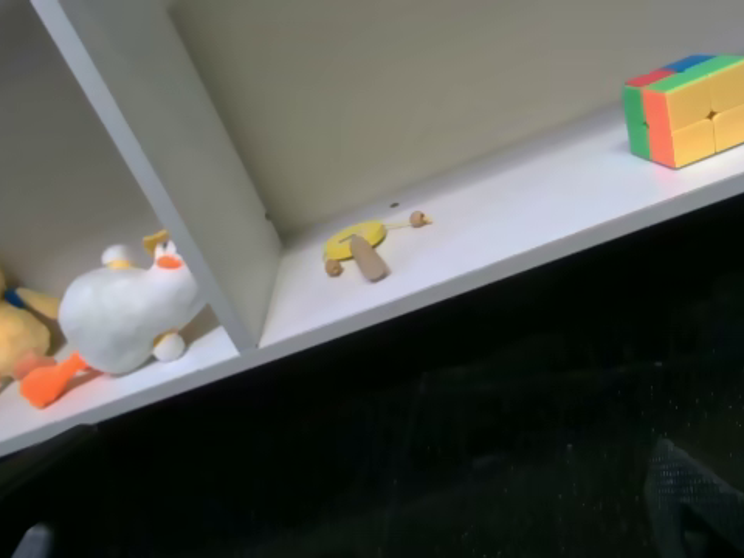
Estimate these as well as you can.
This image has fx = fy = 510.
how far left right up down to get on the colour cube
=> 19.8 cm right, 1.8 cm up
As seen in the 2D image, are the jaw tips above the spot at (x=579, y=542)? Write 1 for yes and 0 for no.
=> 1
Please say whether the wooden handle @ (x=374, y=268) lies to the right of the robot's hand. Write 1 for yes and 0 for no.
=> 1
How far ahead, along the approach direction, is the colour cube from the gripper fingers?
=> 24.1 cm
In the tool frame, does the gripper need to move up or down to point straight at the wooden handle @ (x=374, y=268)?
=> down
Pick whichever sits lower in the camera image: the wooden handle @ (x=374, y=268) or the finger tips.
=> the finger tips
